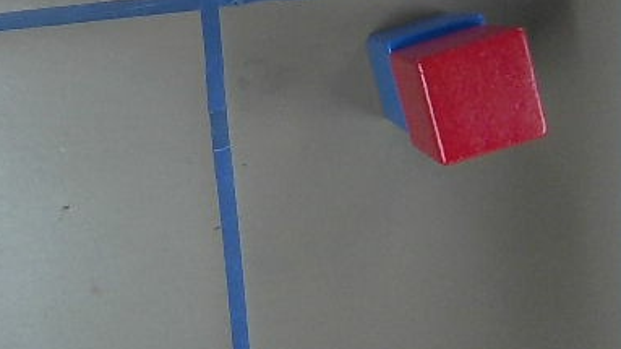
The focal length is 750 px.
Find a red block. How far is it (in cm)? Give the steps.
Position in the image: (466, 83)
Opposite edges: (454, 32), (485, 153)
Apparent size = √((485 - 454)² + (153 - 32)²) = 125 px
Real size ≈ 5.7 cm
Distance = focal length · real size / apparent size = 750 · 5.7 / 125 = 34.2 cm
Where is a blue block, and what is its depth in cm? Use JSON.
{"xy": [386, 41], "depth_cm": 37.5}
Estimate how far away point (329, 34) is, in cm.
41.8
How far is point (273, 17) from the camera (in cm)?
41.7
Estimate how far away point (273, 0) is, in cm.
41.5
